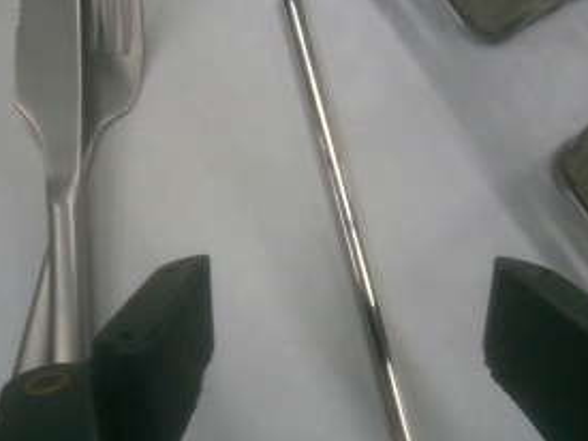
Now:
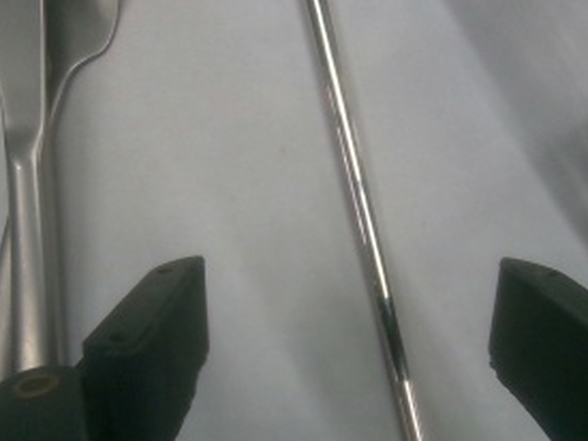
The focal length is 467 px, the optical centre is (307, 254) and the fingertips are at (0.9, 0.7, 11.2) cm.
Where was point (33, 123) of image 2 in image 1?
[70, 170]
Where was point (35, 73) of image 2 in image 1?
[73, 128]
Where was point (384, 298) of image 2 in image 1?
[372, 307]
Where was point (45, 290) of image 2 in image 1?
[78, 313]
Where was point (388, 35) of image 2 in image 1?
[370, 91]
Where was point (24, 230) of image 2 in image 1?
[61, 261]
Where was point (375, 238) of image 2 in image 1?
[364, 266]
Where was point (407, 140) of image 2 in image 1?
[389, 179]
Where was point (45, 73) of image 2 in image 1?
[81, 128]
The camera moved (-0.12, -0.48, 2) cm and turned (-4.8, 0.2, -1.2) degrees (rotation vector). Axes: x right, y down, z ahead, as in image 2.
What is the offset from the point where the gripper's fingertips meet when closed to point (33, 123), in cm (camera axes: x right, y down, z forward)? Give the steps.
In image 1: (70, 170)
Lens distortion: small
With the camera's turn undone = (70, 170) rotated by (4.8, -0.2, 1.2) degrees = (66, 124)
Shift in x = 66 − 33 = 33 px
Pixels from centre = 66 − 307 = -241 px
Depth = (focal length × move right − pixels from centre × move ahead) ÷ shift = (467 × (-0.12) − (-241) × 2) ÷ 33 = (-56.04 − (-482)) ÷ 33 = 425.96 ÷ 33 = 12.9 cm
Right of the camera ≈ -7.7 cm
Down from the camera ≈ -3.7 cm
From the fingertips = (right, down, depth) − fingertips = (-7.7, -3.7, 12.9) − (0.9, 0.7, 11.2) = (-8.6, -4.4, 1.7) cm
If I closed now, would that point be between the fingertips? no
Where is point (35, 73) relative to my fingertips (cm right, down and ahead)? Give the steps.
In image 1: (73, 128)
Lens distortion: small
With the camera's turn undone = (73, 128) rotated by (4.8, -0.2, 1.2) degrees = (68, 80)
Shift in x = 68 − 35 = 33 px
Pixels from centre = 68 − 307 = -239 px
Depth = (focal length × move right − pixels from centre × move ahead) ÷ shift = (467 × (-0.12) − (-239) × 2) ÷ 33 = (-56.04 − (-478)) ÷ 33 = 421.96 ÷ 33 = 12.8 cm
Right of the camera = (x − centre x) × depth ÷ focal length = (35 − 307) × 12.8 ÷ 467 = -7.5 cm
Down from the camera = (y − centre y) × depth ÷ focal length = (73 − 254) × 12.8 ÷ 467 = -5.0 cm
From the fingertips = (right, down, depth) − fingertips = (-7.5, -5.0, 12.8) − (0.9, 0.7, 11.2) = (-8.4, -5.7, 1.6) cm
If I closed now, would that point be between the fingertips? no
